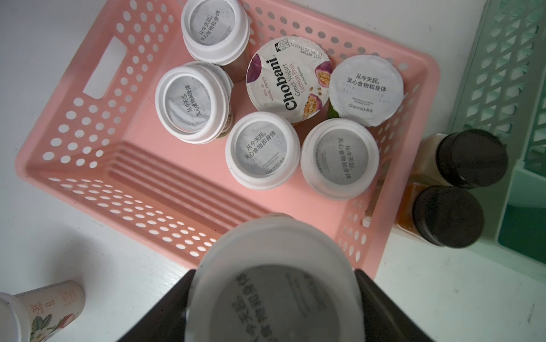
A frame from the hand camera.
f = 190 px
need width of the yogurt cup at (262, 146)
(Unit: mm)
68

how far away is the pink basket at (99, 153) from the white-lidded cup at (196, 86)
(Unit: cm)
15.9

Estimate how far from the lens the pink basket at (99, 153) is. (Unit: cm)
23.4

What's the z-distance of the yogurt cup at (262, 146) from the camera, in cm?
17.9

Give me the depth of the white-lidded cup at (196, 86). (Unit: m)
0.183

